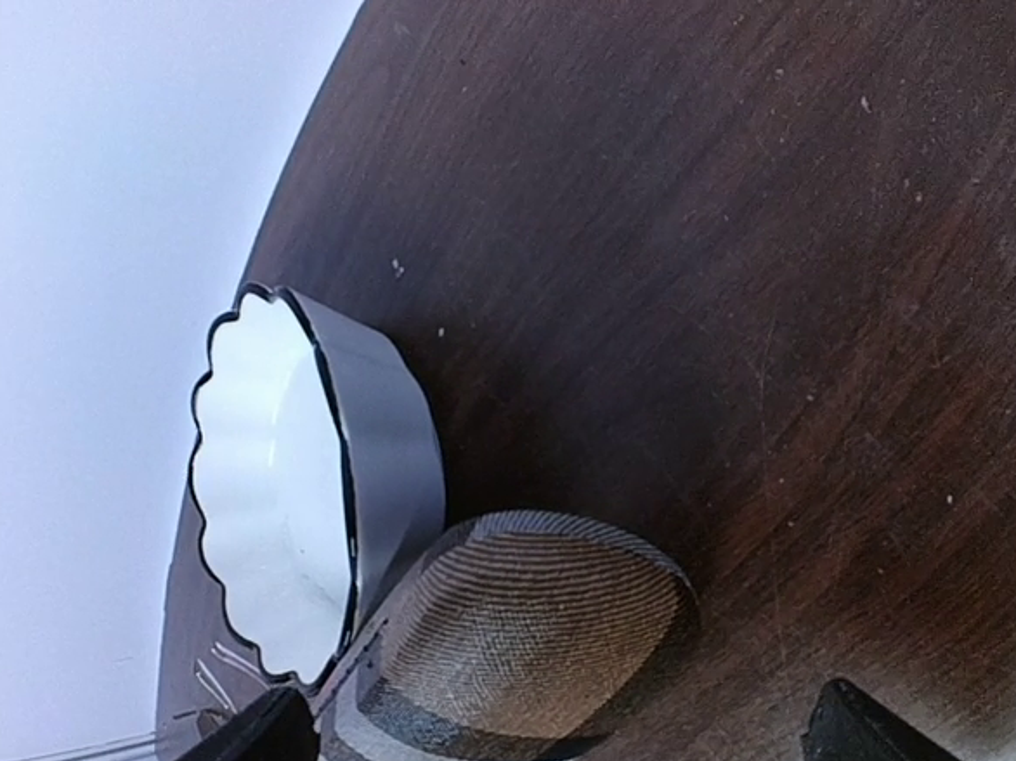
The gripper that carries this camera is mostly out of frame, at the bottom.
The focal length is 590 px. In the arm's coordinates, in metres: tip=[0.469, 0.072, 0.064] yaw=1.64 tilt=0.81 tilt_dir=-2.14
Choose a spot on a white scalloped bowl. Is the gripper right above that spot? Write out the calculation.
White scalloped bowl: at (318, 463)
Going straight down, the gripper lands at: (612, 697)
Gap right in the picture: about -0.154 m
Gap up in the picture: about 0.041 m
Picture right, in the arm's axes = (cos(yaw), sin(yaw)) = (cos(1.64), sin(1.64)) = (-0.069, 0.998)
Picture up, in the arm's axes = (-sin(yaw), cos(yaw)) = (-0.998, -0.069)
Move = gap right * picture right + gap up * picture up = -0.154 * (-0.069, 0.998) + 0.041 * (-0.998, -0.069) = (-0.030, -0.157) m
New position = tip + move = (0.469, 0.072) + (-0.030, -0.157) = (0.439, -0.085) m
Distance to move = sqrt((-0.030)^2 + (-0.157)^2) = 0.160 m
Lined up (within 0.02 m)? 0.160 >= 0.02, so no
